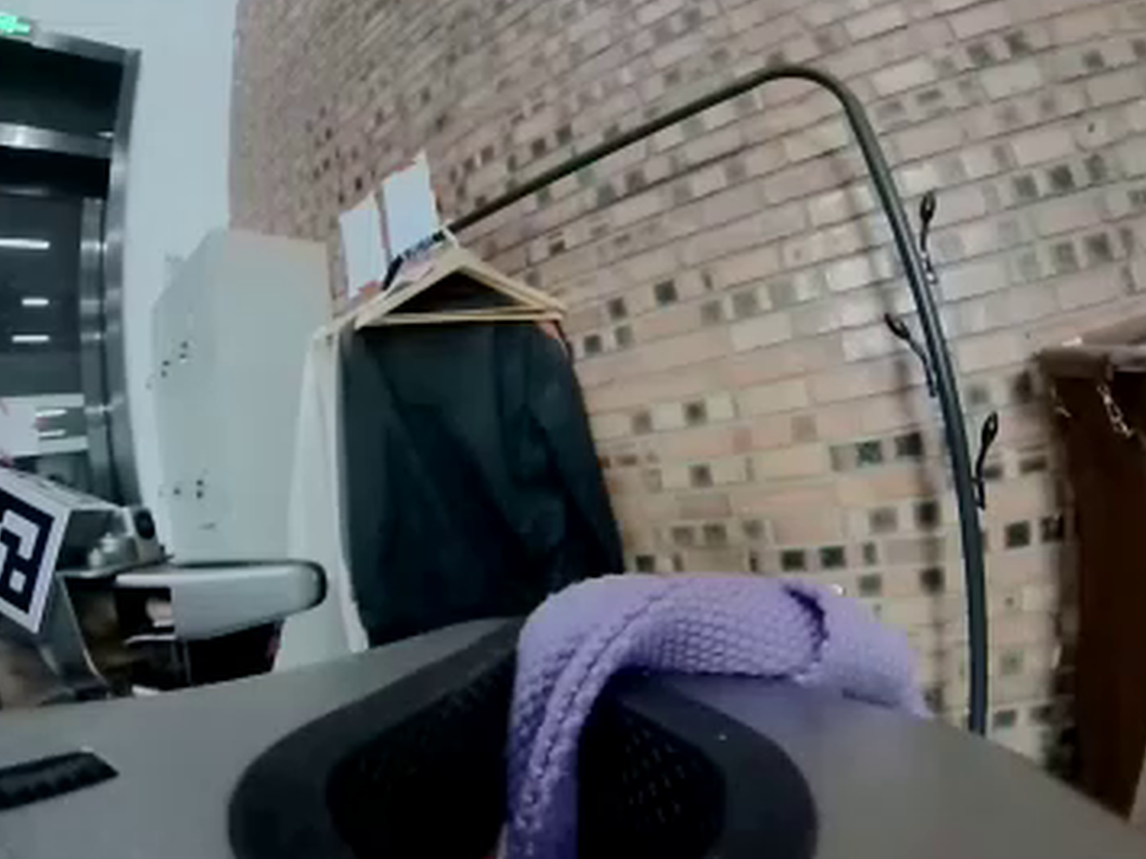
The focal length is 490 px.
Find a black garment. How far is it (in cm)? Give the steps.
Pixel: (476, 505)
Edges: (347, 491), (587, 442)
Apparent span = sqrt((587 - 347)^2 + (491 - 442)^2) = 245 px
Actual span: about 46.7 cm
Distance = focal length * actual span / apparent span = 490 * 46.7 / 245 = 93.4 cm
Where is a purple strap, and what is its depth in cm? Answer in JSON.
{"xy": [669, 624], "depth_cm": 8.6}
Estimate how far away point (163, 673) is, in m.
0.207
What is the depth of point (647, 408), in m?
0.994
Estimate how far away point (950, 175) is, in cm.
65.7
